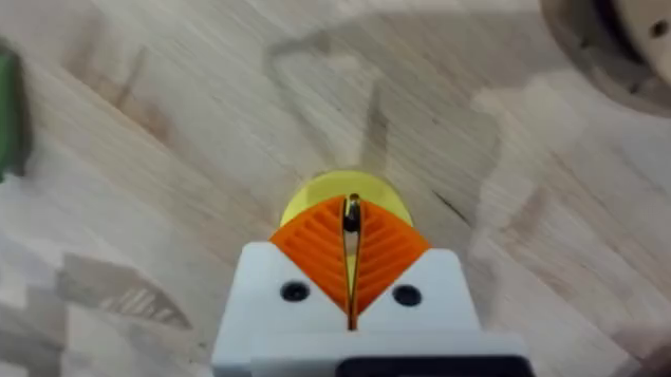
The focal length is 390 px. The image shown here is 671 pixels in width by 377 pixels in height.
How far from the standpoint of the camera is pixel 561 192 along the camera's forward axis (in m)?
0.249

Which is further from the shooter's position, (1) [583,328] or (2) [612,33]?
(1) [583,328]

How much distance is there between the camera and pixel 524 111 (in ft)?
0.770

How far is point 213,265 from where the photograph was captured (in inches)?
11.25

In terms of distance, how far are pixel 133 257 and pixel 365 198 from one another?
18.0 centimetres

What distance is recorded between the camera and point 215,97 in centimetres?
24.5

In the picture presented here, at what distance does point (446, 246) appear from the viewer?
26.8 centimetres

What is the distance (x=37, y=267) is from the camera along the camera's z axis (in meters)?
0.298

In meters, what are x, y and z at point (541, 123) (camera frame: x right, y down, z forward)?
(0.127, -0.040, 0.236)

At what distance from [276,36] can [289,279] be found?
0.501 ft

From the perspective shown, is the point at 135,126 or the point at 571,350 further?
the point at 571,350

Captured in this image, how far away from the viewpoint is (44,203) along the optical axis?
11.00 inches

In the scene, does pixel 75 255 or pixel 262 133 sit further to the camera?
pixel 75 255

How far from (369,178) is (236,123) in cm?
9.3

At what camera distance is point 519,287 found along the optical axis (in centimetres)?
27.4

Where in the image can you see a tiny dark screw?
(352,213)

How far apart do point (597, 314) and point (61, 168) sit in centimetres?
39.1

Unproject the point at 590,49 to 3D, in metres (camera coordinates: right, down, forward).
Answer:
(0.144, -0.079, 0.216)
